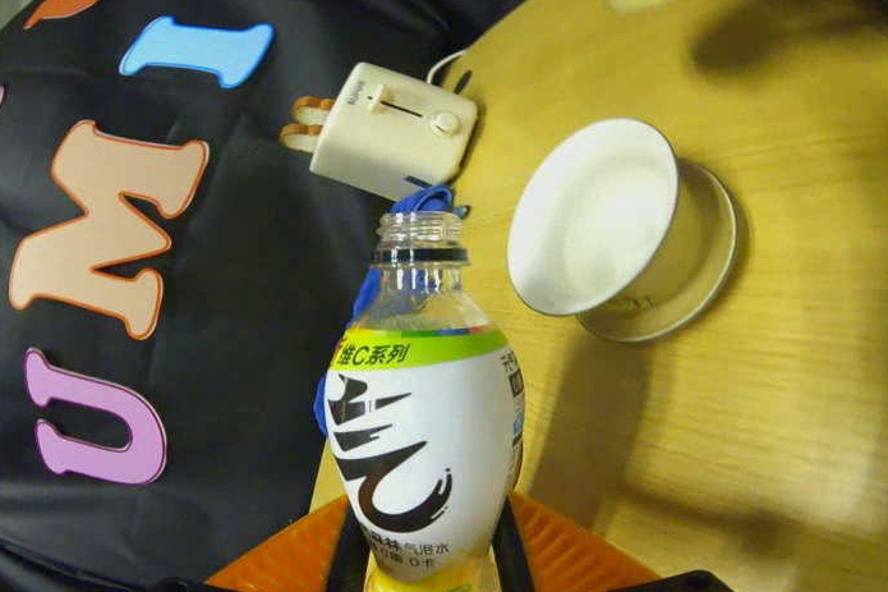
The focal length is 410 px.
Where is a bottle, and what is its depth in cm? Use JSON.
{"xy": [423, 381], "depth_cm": 9.3}
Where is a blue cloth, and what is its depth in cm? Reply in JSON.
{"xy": [435, 200], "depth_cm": 40.9}
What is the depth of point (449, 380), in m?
0.094
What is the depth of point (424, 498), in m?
0.094
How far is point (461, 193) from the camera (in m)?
0.401
